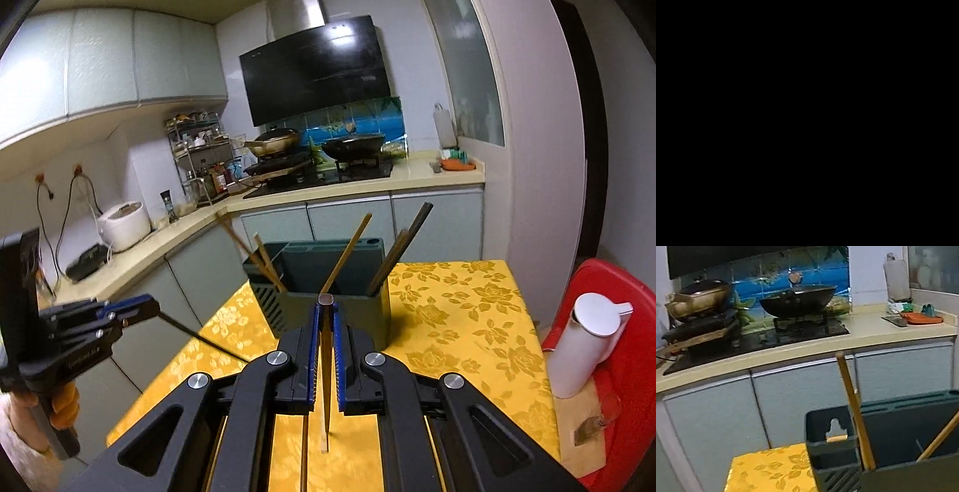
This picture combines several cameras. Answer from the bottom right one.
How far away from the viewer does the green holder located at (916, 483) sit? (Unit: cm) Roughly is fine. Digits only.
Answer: 31
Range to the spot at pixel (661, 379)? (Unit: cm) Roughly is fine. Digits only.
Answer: 101
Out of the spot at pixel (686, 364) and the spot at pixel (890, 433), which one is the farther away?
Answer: spot at pixel (686, 364)
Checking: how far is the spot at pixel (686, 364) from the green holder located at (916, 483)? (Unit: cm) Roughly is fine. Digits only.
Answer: 102
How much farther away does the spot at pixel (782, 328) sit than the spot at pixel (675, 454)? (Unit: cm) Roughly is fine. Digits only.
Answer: 20
